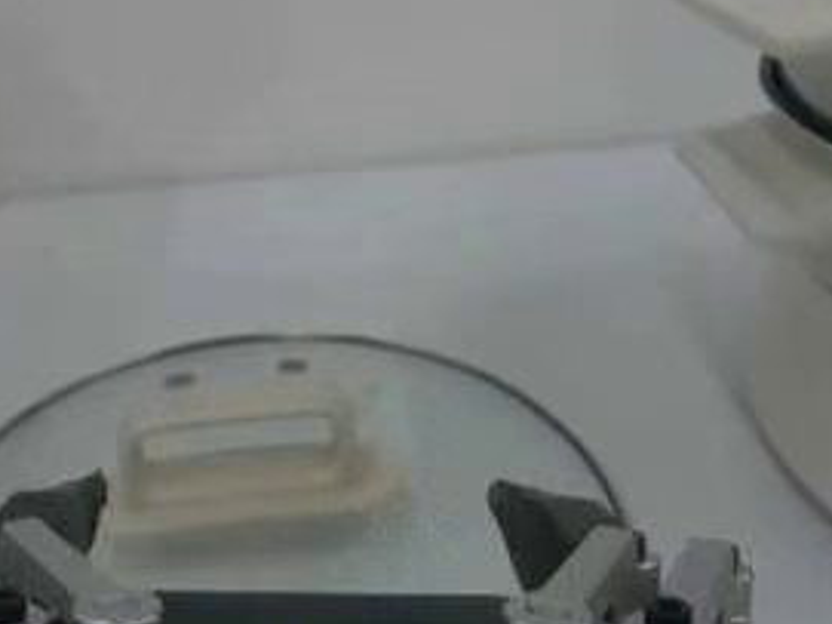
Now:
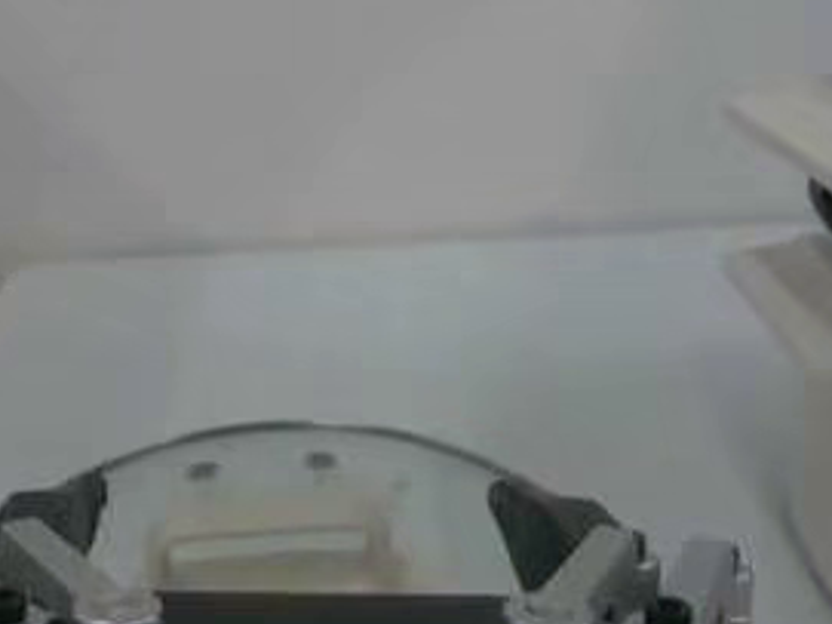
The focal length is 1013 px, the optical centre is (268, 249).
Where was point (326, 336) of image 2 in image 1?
[301, 256]
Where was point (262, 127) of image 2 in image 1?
[233, 56]
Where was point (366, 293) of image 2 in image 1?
[341, 215]
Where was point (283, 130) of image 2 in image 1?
[255, 58]
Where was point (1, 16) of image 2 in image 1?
out of view
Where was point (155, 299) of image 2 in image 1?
[132, 229]
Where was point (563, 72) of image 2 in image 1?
out of view
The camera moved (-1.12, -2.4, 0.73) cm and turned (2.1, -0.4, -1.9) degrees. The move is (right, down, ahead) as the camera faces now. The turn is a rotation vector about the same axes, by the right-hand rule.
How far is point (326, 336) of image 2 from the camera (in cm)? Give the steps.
Same point in image 1: (301, 256)
Lens distortion: small
With the camera's turn undone = (301, 256) rotated by (-2.1, 0.4, 1.9) degrees = (307, 294)
Shift in y = 294 - 336 = -42 px
Pixels from centre = 294 - 249 = 45 px
Depth = (focal length * move down - pixels from centre * move ahead) / shift = (1013 * (-2.4) - 45 * 0.73) / (-42) = (-2431.2 - 32.85) / (-42) = -2464.05 / (-42) = 58.7 cm
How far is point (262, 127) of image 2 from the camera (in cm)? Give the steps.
Same point in image 1: (233, 56)
Lens distortion: small
With the camera's turn undone = (233, 56) rotated by (-2.1, 0.4, 1.9) degrees = (246, 93)
Shift in y = 93 - 127 = -34 px
Pixels from centre = 93 - 249 = -156 px
Depth = (focal length * move down - pixels from centre * move ahead) / shift = (1013 * (-2.4) - (-156) * 0.73) / (-34) = (-2431.2 - (-113.88)) / (-34) = -2317.32 / (-34) = 68.2 cm
